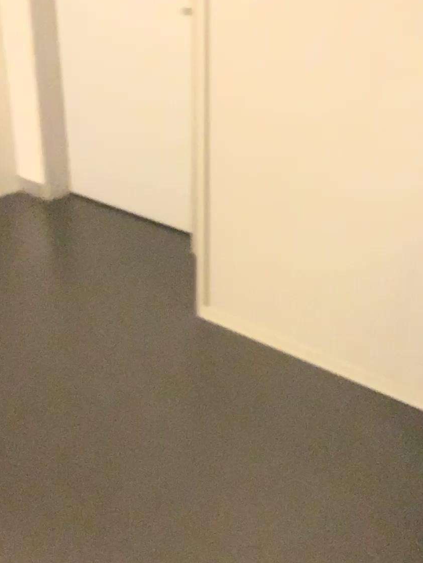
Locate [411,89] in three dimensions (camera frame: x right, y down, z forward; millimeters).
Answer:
(523, -501, 2109)

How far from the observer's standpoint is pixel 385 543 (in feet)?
6.41

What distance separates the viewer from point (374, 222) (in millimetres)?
2334

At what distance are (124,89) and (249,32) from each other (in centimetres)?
129

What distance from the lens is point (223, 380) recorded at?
8.47 feet

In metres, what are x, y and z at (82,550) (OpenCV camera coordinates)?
(-0.30, 0.63, 1.92)

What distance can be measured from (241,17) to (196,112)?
1.13 ft

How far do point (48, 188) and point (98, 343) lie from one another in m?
1.48

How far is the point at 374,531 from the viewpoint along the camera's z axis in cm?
199

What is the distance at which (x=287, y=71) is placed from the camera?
2344 mm

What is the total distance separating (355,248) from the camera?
7.90 feet

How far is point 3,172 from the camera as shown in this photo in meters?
3.98

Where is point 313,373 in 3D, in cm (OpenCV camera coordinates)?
(33, 30, 262)

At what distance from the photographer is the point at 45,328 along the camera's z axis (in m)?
2.86

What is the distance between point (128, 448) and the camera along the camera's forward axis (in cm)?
227

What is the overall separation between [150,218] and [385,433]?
1.73m

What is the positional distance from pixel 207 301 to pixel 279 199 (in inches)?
21.1
